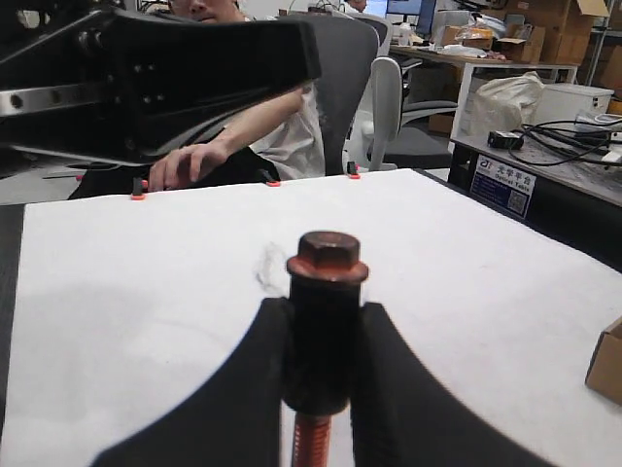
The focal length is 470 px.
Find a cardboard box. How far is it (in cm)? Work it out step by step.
Position in the image: (521, 51)
Opposite edges: (498, 42), (542, 45)
Size in the image = sqrt((542 - 498)^2 + (45 - 42)^2) = 44 px
Physical size: about 22.6 cm
Depth = focal length * physical size / size in the image = 470 * 22.6 / 44 = 241.4 cm
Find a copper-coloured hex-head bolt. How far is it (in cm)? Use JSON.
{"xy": [327, 258], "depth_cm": 10.9}
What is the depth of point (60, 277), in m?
0.449
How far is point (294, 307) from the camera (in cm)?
11.0
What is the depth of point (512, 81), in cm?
250.2
